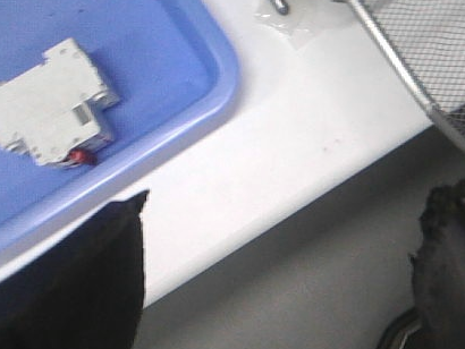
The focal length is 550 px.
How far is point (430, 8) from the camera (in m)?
0.40
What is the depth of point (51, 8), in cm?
40.8
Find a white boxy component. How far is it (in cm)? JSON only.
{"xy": [43, 113], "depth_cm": 35.4}
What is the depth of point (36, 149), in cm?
34.9
